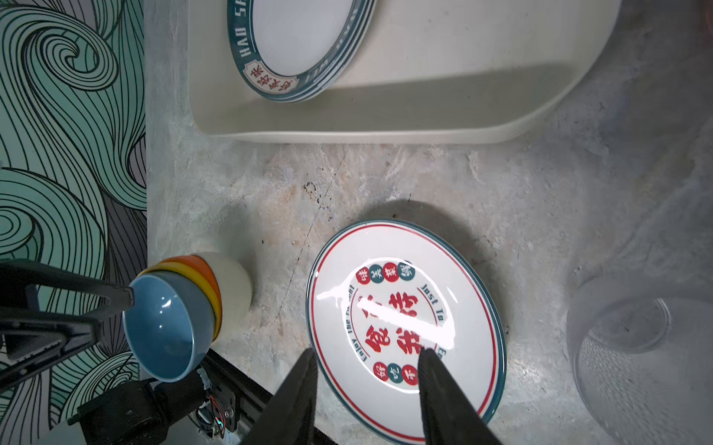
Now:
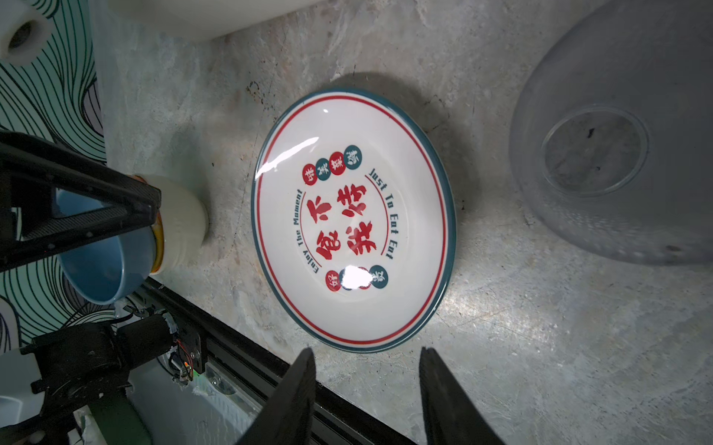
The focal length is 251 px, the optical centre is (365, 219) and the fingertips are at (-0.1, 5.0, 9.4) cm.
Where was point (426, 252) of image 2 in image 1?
[475, 368]
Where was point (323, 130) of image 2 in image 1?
[380, 245]
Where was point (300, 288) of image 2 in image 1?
[346, 371]
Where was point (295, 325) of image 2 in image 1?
[337, 402]
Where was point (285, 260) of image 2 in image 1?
[334, 344]
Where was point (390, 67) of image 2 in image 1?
[443, 204]
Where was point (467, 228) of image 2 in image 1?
[511, 349]
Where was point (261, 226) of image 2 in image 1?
[314, 313]
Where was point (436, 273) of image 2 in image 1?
[487, 387]
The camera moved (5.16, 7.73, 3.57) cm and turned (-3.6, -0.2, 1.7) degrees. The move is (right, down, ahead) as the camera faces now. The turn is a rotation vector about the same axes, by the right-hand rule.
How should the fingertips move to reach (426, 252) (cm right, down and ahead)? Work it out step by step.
In image 1: (475, 368)
Lens distortion: small, but non-square pixels can throw off triangulation
Depth ~ 17.9 cm
Right of the camera ~ 4.3 cm
Down from the camera ~ 2.2 cm
Offset = (right, down, depth) - fingertips = (4.3, 2.2, 17.9) - (-0.1, 5.0, 9.4) = (4.4, -2.8, 8.5) cm
Between the fingers? no
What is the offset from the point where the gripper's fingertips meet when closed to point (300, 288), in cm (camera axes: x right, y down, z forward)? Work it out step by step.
In image 1: (346, 371)
Lens distortion: small, but non-square pixels can throw off triangulation
Depth ~ 24.8 cm
Right of the camera ~ -6.5 cm
Down from the camera ~ 6.4 cm
Offset = (right, down, depth) - fingertips = (-6.5, 6.4, 24.8) - (-0.1, 5.0, 9.4) = (-6.4, 1.4, 15.4) cm
Between the fingers? no
